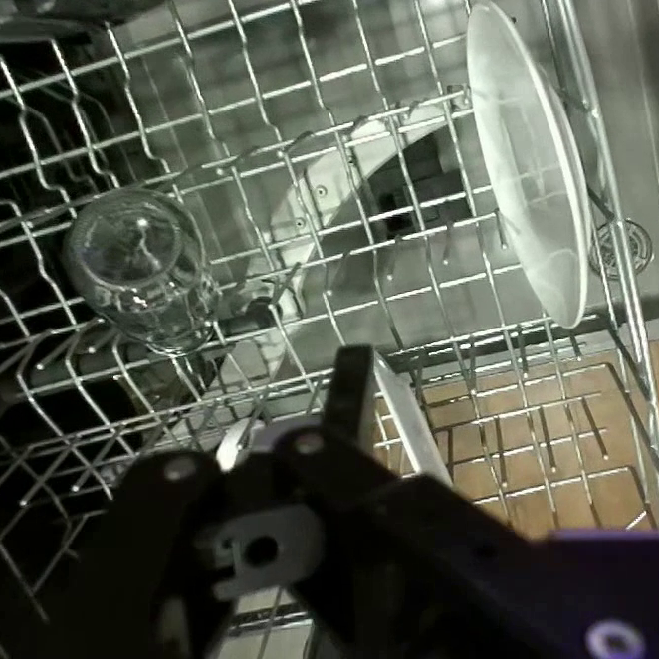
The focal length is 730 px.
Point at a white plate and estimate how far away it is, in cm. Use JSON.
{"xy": [539, 224], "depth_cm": 48.7}
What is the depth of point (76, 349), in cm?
60.0
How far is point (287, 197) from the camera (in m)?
0.575
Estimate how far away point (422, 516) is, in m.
0.091
